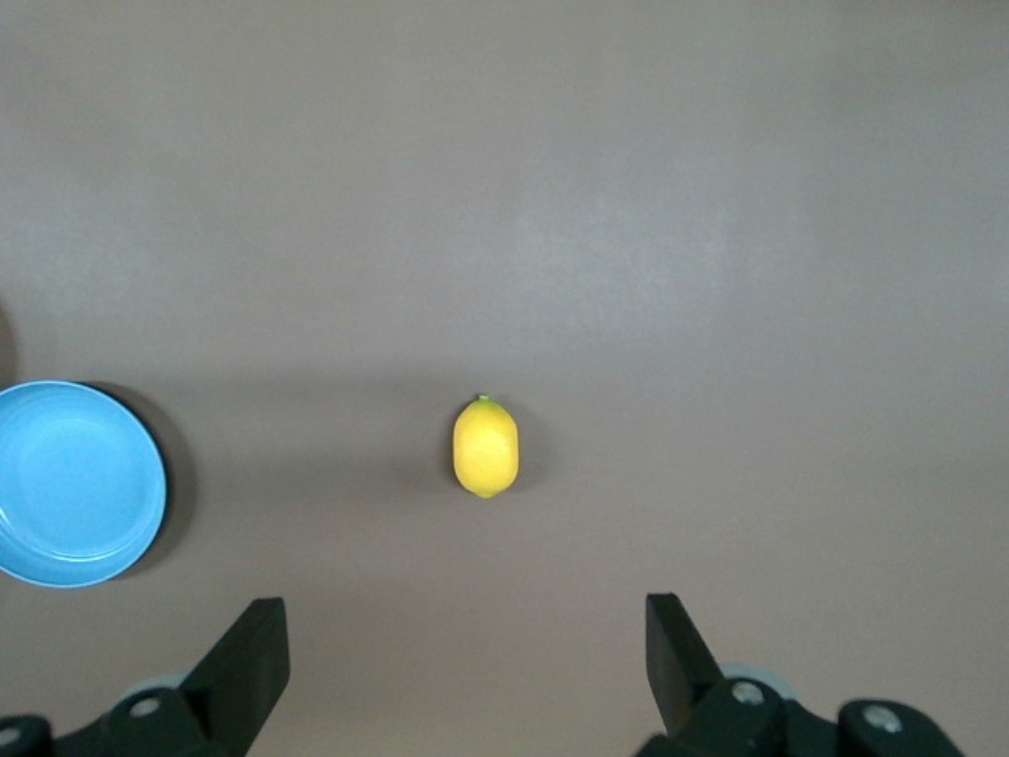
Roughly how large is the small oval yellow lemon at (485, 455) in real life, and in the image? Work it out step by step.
Physical span ≈ 9.3 cm
Edges: (485, 395), (485, 497)
Span in the image = 497 − 395 = 102 px
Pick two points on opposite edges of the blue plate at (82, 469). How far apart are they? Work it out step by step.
Physical span ≈ 19.2 cm
Edges: (83, 387), (83, 585)
Span in the image = 585 − 387 = 198 px
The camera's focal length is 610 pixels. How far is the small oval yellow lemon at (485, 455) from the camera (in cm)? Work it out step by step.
Distance = focal length × physical span ÷ span in the image = 610 × 9.3 ÷ 102 = 55.6 cm
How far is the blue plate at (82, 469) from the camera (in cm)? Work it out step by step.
Distance = focal length × physical span ÷ span in the image = 610 × 19.2 ÷ 198 = 59.2 cm
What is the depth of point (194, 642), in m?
0.611
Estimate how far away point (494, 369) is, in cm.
58.2
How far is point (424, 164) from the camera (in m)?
0.559
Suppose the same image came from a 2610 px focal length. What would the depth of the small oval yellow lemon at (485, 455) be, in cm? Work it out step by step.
Distance = focal length × physical span ÷ span in the image = 2610 × 9.3 ÷ 102 = 238.0 cm
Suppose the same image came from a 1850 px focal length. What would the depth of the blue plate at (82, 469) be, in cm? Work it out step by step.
Distance = focal length × physical span ÷ span in the image = 1850 × 19.2 ÷ 198 = 179.4 cm
